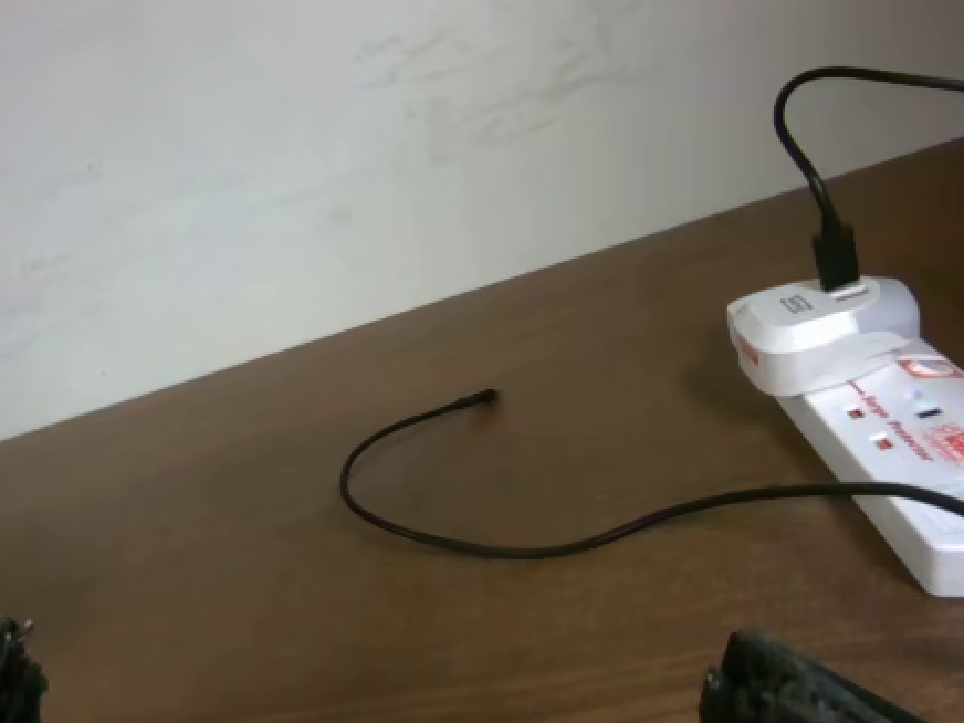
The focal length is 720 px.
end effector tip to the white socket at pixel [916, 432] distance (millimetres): 284
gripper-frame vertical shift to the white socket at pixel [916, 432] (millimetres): down 59
